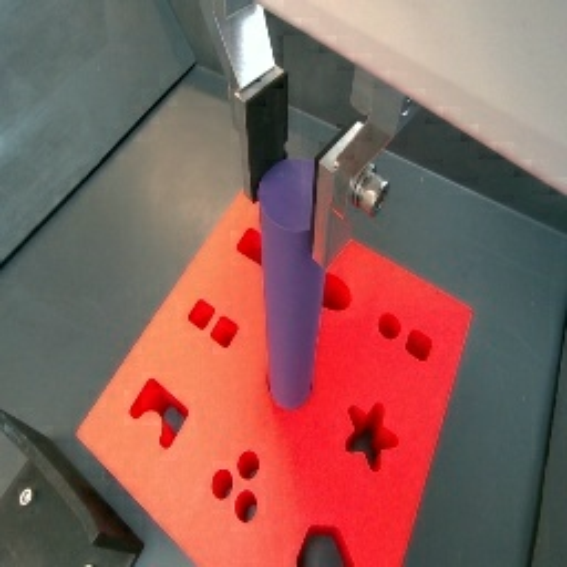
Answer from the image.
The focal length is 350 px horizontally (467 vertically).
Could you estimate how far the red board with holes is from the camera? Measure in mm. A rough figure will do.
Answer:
254 mm
